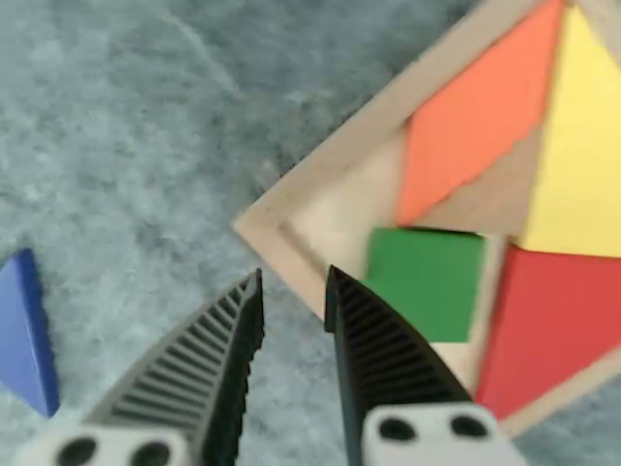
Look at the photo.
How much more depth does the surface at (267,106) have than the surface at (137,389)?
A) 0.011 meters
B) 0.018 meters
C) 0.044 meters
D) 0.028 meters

C

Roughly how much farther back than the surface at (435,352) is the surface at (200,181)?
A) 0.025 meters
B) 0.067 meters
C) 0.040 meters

C

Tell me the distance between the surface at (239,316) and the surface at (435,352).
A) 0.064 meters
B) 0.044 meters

B

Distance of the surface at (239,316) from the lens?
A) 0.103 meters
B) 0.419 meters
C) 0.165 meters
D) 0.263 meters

A

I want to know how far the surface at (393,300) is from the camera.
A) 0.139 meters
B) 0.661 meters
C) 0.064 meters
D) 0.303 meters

A

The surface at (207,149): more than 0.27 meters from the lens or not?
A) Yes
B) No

B

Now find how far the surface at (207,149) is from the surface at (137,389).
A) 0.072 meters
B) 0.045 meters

A

